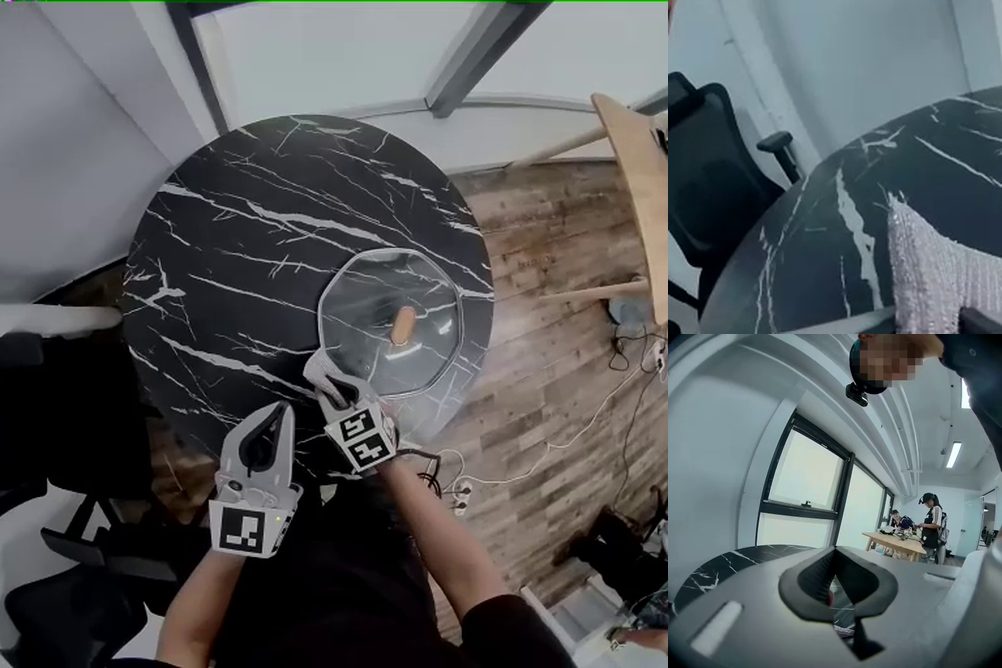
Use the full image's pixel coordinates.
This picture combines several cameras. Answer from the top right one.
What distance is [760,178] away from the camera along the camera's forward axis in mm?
1051

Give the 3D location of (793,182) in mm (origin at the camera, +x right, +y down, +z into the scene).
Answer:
(-146, 51, 888)

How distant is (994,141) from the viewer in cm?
25.3

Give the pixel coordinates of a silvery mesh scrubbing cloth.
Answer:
(926, 287)

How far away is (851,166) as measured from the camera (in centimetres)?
39.7

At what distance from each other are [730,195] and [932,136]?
883 millimetres

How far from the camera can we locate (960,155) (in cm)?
26.4

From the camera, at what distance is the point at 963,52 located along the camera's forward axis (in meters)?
0.469

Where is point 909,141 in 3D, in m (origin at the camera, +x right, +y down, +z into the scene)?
(0.118, -0.044, 0.377)

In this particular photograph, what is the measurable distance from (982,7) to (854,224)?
1.654 feet

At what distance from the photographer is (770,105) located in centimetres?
80.7

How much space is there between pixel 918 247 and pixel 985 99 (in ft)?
1.435

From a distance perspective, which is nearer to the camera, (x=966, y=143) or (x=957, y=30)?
(x=966, y=143)

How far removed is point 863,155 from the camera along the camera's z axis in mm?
412

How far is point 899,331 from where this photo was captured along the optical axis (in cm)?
7.1

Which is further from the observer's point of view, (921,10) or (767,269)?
(921,10)

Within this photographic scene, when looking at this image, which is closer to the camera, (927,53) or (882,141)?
(882,141)

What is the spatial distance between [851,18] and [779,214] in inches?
23.37
